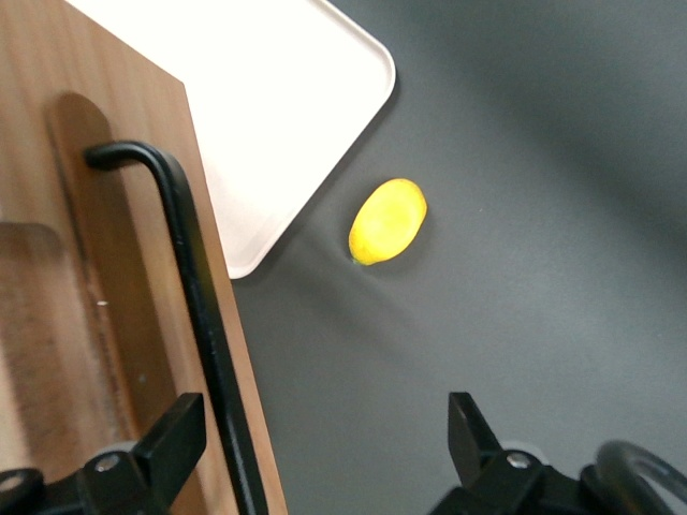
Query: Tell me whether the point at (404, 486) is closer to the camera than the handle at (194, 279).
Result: No
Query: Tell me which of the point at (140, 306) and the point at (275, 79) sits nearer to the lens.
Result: The point at (140, 306)
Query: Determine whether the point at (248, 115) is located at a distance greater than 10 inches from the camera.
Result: Yes
